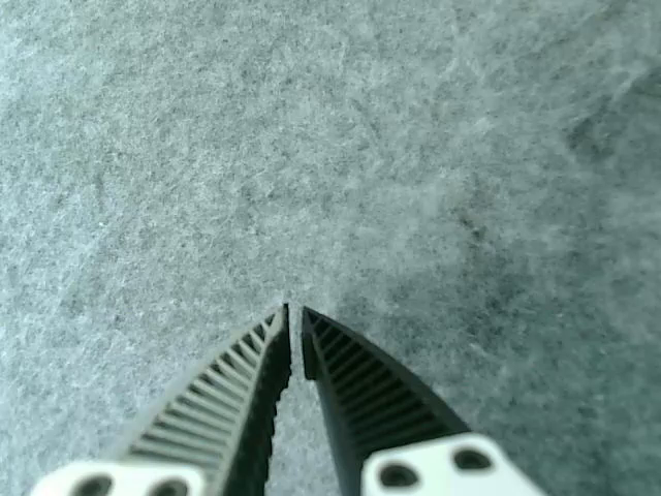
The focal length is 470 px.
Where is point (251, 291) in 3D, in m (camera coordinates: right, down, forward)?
(-0.026, 0.013, 0.152)

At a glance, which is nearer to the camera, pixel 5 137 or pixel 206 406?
pixel 206 406

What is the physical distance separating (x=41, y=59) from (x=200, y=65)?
0.074 metres

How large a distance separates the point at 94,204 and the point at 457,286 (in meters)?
0.132

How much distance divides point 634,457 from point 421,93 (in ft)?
0.386

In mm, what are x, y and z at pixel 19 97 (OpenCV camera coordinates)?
(-126, -63, 190)

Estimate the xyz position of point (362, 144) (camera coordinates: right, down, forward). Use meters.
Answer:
(0.010, -0.035, 0.150)

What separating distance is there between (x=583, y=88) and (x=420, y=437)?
0.367ft

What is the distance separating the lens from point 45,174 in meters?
0.180

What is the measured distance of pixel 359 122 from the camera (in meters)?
0.152

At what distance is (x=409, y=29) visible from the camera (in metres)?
0.152

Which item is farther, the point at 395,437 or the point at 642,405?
the point at 642,405

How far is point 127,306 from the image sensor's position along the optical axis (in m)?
0.163

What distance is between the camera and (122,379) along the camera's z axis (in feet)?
0.522

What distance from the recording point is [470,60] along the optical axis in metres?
0.146

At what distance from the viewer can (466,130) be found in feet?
0.468

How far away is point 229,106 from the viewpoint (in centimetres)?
16.4

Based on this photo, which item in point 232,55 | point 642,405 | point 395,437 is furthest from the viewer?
point 232,55

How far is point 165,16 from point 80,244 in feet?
0.300

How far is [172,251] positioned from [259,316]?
0.130 ft

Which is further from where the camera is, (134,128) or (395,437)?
(134,128)

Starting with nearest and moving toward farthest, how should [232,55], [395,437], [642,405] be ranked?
[395,437], [642,405], [232,55]

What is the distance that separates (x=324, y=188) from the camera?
5.95 inches
